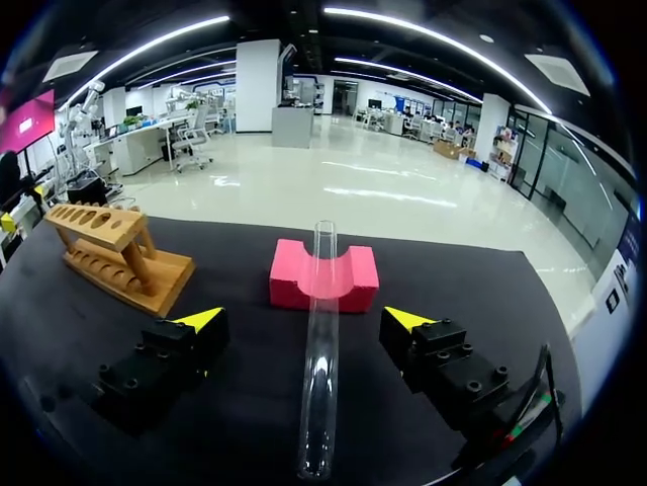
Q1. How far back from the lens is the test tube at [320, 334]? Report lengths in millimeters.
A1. Maybe 135 mm.

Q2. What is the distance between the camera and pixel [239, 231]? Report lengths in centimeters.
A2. 24.6 cm.

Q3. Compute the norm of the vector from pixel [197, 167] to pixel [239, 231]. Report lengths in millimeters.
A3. That's roughly 3010 mm.

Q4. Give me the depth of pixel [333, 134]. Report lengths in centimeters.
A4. 454.2 cm.

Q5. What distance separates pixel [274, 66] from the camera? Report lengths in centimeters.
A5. It's about 351.6 cm away.

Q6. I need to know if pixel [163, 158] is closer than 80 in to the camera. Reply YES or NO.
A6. NO

